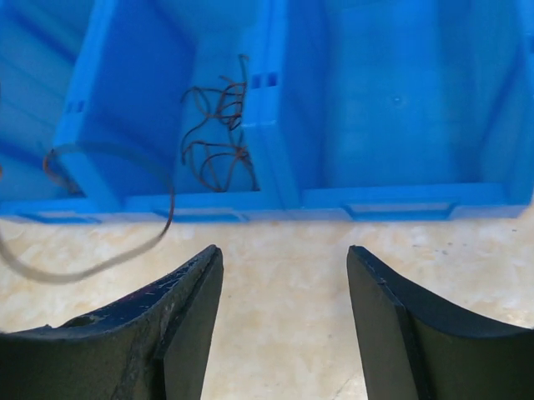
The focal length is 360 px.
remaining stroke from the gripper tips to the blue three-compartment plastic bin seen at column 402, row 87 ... 0.200 m
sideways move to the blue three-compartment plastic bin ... 0.098 m right
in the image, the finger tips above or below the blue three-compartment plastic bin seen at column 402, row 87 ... below
